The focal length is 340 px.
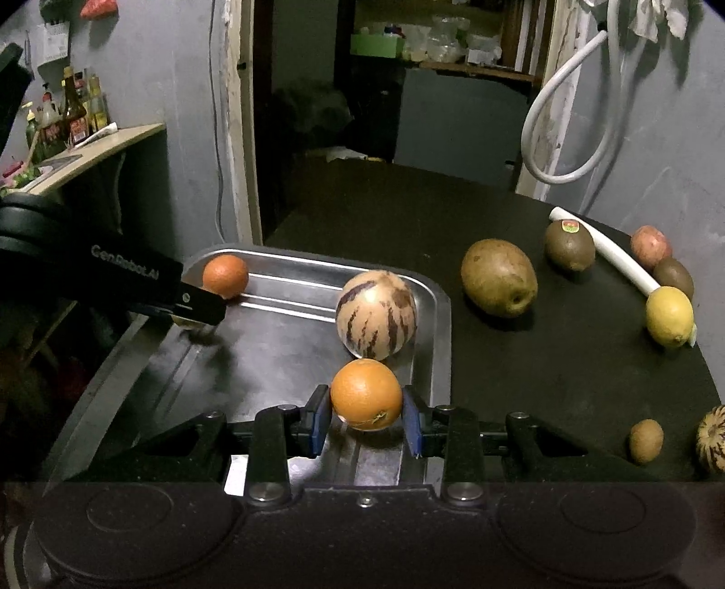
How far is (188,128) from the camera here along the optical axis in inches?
28.65

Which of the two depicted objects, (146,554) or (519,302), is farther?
(519,302)

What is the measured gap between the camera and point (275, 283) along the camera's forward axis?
25.5 centimetres

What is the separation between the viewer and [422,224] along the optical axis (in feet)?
1.13

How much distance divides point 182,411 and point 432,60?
79.25 inches

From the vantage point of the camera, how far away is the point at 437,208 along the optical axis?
376 millimetres

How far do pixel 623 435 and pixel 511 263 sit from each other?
0.490ft

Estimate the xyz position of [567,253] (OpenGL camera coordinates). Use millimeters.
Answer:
(193, 57, -283)

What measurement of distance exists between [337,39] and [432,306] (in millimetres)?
1961

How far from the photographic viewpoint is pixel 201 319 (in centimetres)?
15.3

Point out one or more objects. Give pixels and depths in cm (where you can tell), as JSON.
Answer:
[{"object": "white tube", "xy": [607, 249], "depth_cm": 32.7}, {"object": "lemon", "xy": [669, 316]}, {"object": "stickered kiwi", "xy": [569, 245], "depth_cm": 28.3}, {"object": "striped melon", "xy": [376, 314], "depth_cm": 18.4}, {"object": "large brown fruit", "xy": [499, 277], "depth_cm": 21.8}, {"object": "reddish fruit", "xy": [650, 241], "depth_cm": 31.6}]

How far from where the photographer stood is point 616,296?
28.8cm

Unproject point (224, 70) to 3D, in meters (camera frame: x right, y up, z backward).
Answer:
(-0.348, 0.588, -0.613)

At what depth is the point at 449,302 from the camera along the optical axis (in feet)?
0.77

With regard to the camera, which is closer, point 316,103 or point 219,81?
point 219,81

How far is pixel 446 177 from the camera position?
45.2cm

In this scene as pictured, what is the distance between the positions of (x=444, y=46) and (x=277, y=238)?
6.061ft

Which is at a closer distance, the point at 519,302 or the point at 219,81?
the point at 519,302
